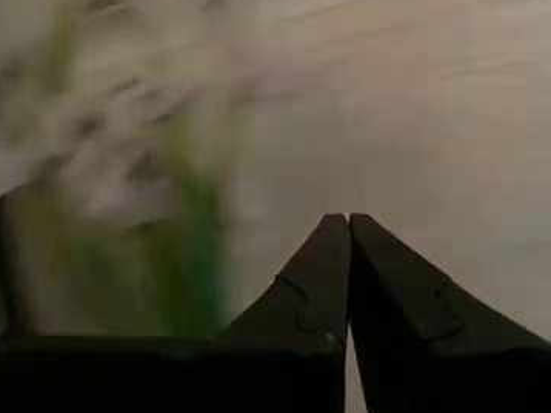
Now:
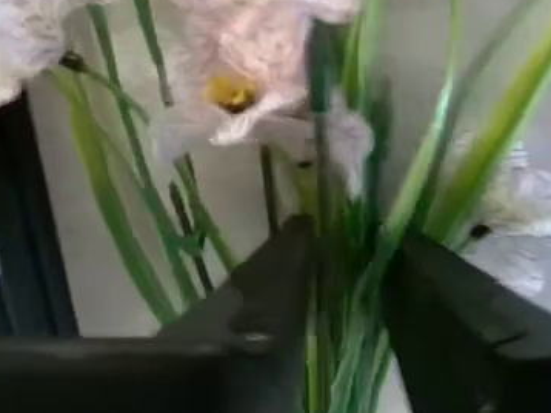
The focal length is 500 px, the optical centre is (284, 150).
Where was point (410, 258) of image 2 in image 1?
on the gripper
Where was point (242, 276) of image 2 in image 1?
on the gripper
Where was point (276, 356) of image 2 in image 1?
on the gripper
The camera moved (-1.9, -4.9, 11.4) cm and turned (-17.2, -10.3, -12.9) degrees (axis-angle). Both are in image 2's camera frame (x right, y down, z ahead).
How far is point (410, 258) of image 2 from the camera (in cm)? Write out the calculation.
Same point in image 1: it moves with the camera, so can't triangulate
Estimated depth ≈ 8.1 cm
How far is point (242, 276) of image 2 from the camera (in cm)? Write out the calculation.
Same point in image 1: it moves with the camera, so can't triangulate
Estimated depth ≈ 7.3 cm
